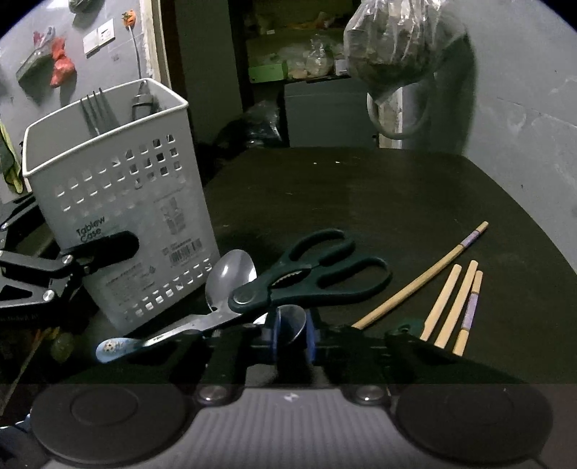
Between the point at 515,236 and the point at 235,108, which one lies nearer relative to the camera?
the point at 515,236

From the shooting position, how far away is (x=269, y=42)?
152.2 cm

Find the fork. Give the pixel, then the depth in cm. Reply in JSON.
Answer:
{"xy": [95, 112], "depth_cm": 15.2}

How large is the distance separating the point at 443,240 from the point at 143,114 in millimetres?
296

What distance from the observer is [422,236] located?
0.243 metres

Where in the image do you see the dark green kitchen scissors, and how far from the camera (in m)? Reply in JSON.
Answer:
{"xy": [307, 274], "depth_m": 0.205}

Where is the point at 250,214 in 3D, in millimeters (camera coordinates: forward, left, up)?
(317, 51, 46)

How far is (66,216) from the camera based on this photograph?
117 millimetres

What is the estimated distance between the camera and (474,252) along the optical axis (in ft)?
0.703

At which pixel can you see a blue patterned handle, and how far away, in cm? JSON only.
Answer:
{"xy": [119, 348], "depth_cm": 14.3}

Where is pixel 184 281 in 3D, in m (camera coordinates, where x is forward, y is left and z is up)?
(0.204, 0.088, -0.024)

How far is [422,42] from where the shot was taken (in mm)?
305

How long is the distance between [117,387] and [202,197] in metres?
0.160

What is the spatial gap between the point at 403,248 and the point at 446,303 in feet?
0.242

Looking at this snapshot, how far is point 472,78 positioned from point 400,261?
44.6cm

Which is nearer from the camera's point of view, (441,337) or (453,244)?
(441,337)

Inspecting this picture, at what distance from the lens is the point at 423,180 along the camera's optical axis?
1.164ft

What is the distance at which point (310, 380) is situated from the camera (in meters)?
0.142

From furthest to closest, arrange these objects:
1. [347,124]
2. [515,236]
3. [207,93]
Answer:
[207,93] > [347,124] > [515,236]

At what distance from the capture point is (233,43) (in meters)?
1.482
